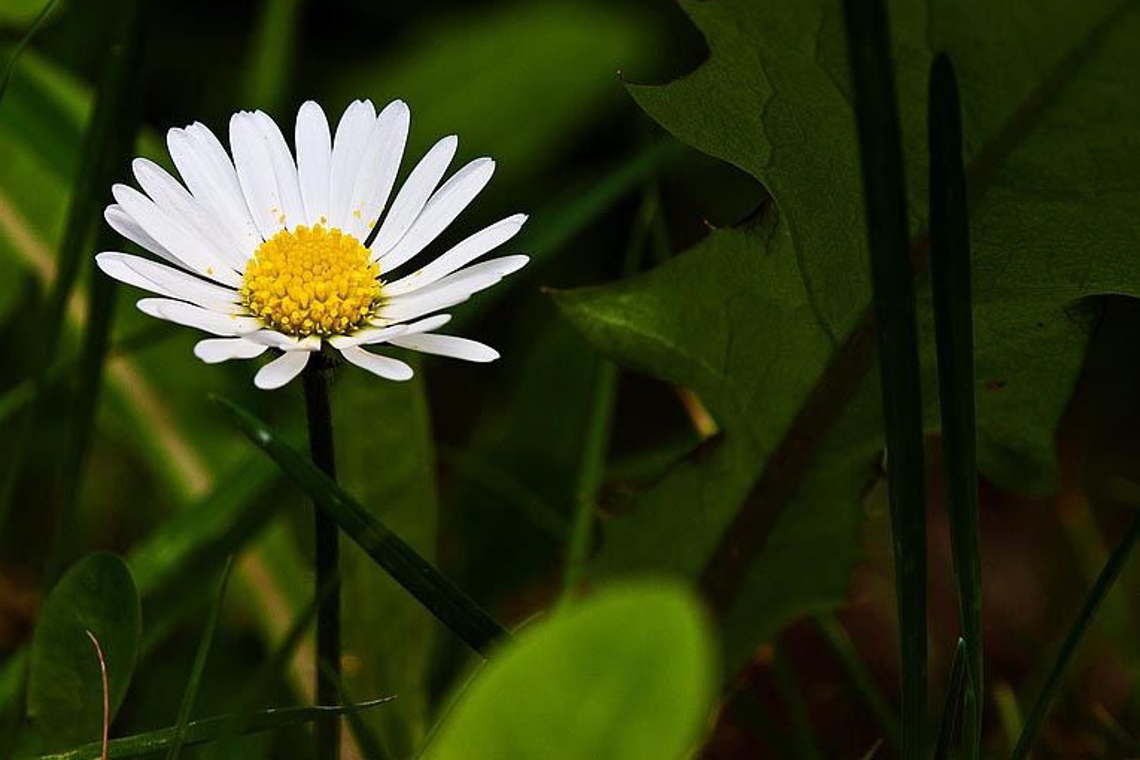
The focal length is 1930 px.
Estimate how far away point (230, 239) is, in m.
0.107
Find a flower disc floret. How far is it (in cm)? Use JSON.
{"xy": [312, 282], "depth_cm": 10.1}
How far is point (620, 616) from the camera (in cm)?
7.5
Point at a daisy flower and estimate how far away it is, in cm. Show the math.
Position in the image: (306, 240)
Edge pixels: (106, 219), (526, 258)
Apparent size = sqrt((526 - 106)^2 + (258 - 219)^2) = 422 px
Real size ≈ 2.3 cm
Distance = focal length * real size / apparent size = 1930 * 2.3 / 422 = 10.5 cm
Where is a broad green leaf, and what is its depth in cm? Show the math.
Position in the image: (76, 654)
Edge pixels: (55, 750), (109, 555)
Apparent size = sqrt((109 - 55)^2 + (750 - 555)^2) = 202 px
Real size ≈ 1.1 cm
Distance = focal length * real size / apparent size = 1930 * 1.1 / 202 = 10.5 cm
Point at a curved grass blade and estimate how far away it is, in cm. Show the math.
Position in the image: (376, 540)
Edge pixels: (212, 397), (495, 644)
Apparent size = sqrt((495 - 212)^2 + (644 - 397)^2) = 376 px
Real size ≈ 1.9 cm
Distance = focal length * real size / apparent size = 1930 * 1.9 / 376 = 9.8 cm
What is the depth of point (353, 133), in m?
0.110
